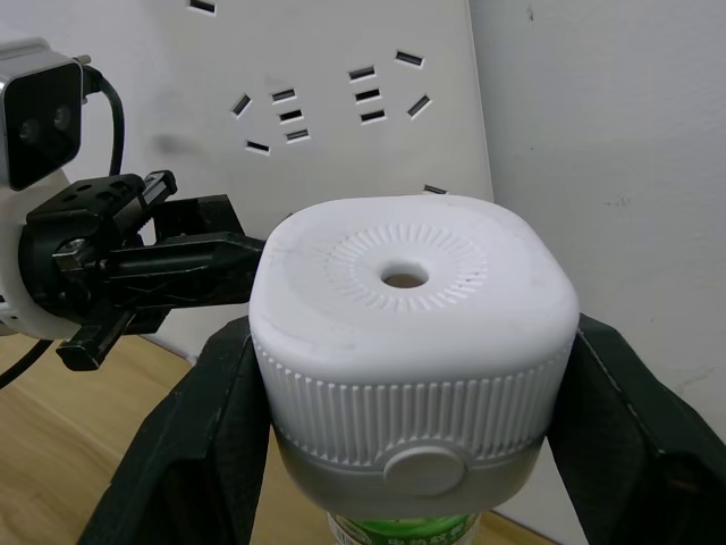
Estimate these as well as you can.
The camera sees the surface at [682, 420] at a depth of 6.1 centimetres.
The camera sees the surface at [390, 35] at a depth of 12.6 centimetres.
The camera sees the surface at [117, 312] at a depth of 15.6 centimetres.
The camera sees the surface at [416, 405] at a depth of 6.6 centimetres.
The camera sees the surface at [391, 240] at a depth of 9.2 centimetres.
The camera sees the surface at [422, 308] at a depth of 7.1 centimetres.
